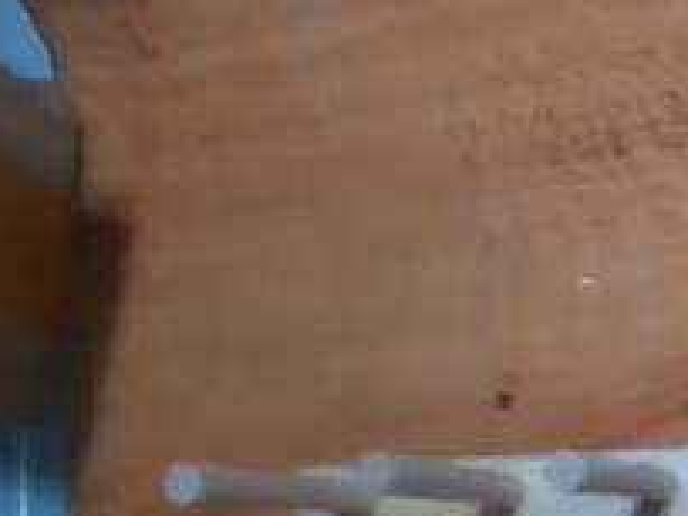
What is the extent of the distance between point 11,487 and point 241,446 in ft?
0.251

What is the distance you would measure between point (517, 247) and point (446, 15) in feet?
0.248

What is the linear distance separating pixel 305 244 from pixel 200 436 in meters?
0.065

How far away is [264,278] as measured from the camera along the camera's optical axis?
1.550 feet

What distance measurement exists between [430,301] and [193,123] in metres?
0.098

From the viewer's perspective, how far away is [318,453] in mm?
454

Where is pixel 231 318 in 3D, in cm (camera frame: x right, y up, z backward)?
(-3.3, -1.8, -47.4)

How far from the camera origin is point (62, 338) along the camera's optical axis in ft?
1.624

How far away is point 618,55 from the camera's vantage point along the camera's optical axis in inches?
17.36

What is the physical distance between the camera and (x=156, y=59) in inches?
19.78

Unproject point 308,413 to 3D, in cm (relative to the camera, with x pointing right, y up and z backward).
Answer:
(-1.0, -4.6, -45.8)

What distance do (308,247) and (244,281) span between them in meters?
0.022

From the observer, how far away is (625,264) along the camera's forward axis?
427 mm

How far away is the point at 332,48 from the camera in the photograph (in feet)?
1.572

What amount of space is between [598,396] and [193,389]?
4.94 inches

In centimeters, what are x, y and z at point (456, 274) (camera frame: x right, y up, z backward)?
(3.2, -0.5, -44.8)

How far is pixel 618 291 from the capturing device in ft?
1.398

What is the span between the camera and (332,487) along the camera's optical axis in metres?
0.386
